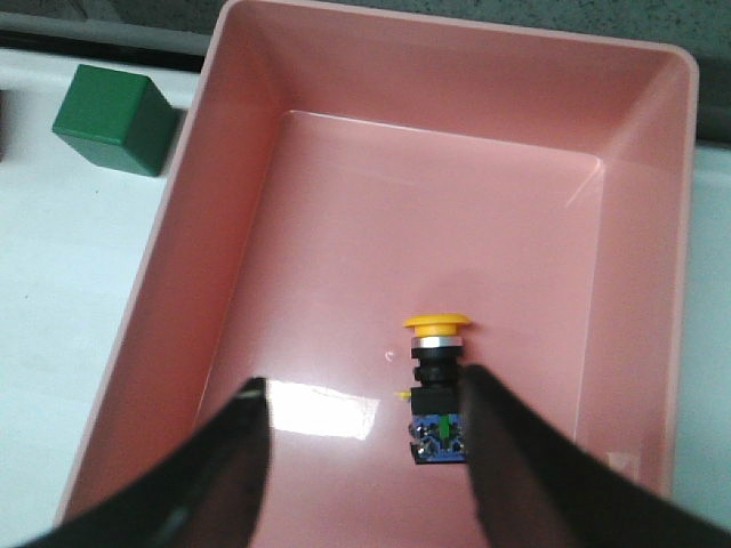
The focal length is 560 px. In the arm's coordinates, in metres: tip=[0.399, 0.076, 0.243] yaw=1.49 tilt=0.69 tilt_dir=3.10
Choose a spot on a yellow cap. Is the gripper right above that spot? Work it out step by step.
Yellow cap: pixel (427, 324)
Spot straight below the gripper: (389, 441)
Offset right in the picture ≈ 0.023 m
Offset up in the picture ≈ 0.059 m
Picture right, in the arm's axes = (cos(yaw), sin(yaw)) = (cos(1.49), sin(1.49)) = (0.081, 0.997)
Picture up, in the arm's axes = (-sin(yaw), cos(yaw)) = (-0.997, 0.081)
Move = offset right × picture right + offset up × picture up = 0.023 × (0.081, 0.997) + 0.059 × (-0.997, 0.081) = (-0.057, 0.028) m
New position = tip + move = (0.399, 0.076) + (-0.057, 0.028) = (0.342, 0.104) m
Distance to move = √((-0.057)² + 0.028²) = 0.064 m
Lined up (within 0.02 m)? 0.064 ≥ 0.02, so no
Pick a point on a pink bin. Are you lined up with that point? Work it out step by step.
Pink bin: pixel (382, 168)
Spot straight below the gripper: (389, 441)
Offset right in the picture ≈ 0.001 m
Offset up in the picture ≈ 0.171 m
Picture right, in the arm's axes = (cos(yaw), sin(yaw)) = (cos(1.49), sin(1.49)) = (0.081, 0.997)
Picture up, in the arm's axes = (-sin(yaw), cos(yaw)) = (-0.997, 0.081)
Move = offset right × picture right + offset up × picture up = 0.001 × (0.081, 0.997) + 0.171 × (-0.997, 0.081) = (-0.170, 0.015) m
New position = tip + move = (0.399, 0.076) + (-0.170, 0.015) = (0.229, 0.091) m
Distance to move = √((-0.170)² + 0.015²) = 0.171 m
Lined up (within 0.02 m)? 0.171 ≥ 0.02, so no
